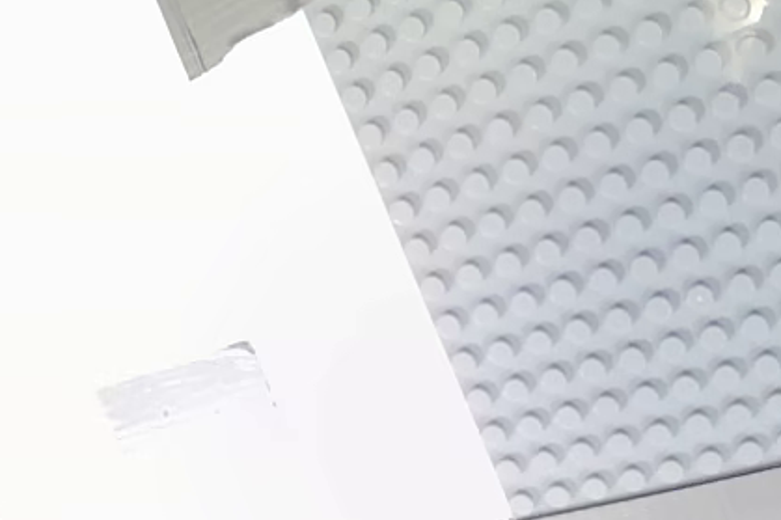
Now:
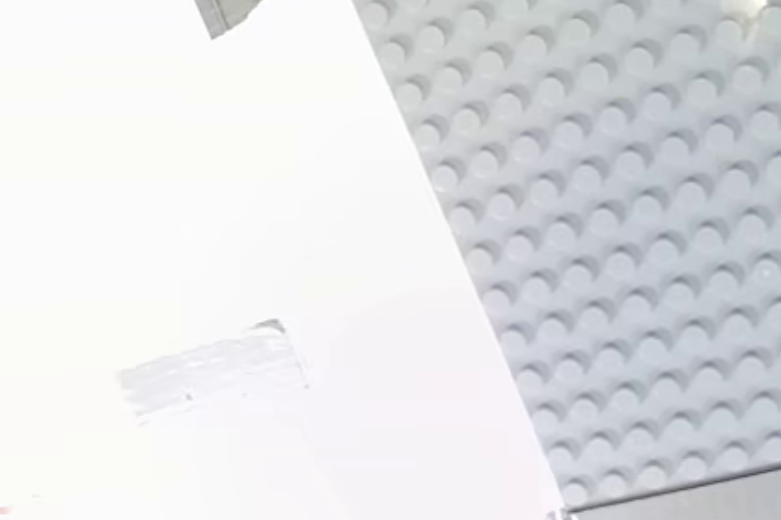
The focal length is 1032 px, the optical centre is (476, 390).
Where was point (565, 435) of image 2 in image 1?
[512, 449]
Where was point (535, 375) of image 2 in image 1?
[485, 394]
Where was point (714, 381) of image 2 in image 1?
[653, 398]
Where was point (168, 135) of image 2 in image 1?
[149, 168]
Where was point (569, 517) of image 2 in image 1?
out of view
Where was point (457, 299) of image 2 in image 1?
[414, 323]
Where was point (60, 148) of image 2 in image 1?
[48, 177]
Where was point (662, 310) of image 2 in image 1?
[602, 334]
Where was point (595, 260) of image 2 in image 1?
[540, 287]
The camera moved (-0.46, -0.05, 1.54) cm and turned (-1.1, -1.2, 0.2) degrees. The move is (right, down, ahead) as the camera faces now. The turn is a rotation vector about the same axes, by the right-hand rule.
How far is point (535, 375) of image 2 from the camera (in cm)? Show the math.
In image 1: (485, 394)
Lens distortion: small
Without the rotation = (485, 394) rotated by (1.1, 1.2, -0.2) degrees = (507, 374)
Shift in x = 507 - 535 = -28 px
Pixels from centre = 507 - 476 = 31 px
Depth = (focal length · move right - pixels from centre · move ahead) / shift = (1032 · (-0.46) - 31 · 1.54) / (-28) = (-474.72 - 47.74) / (-28) = -522.46 / (-28) = 18.7 cm
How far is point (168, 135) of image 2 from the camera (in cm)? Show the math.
In image 1: (149, 168)
Lens distortion: too large to triangulate
Estimated depth ≈ 19.5 cm
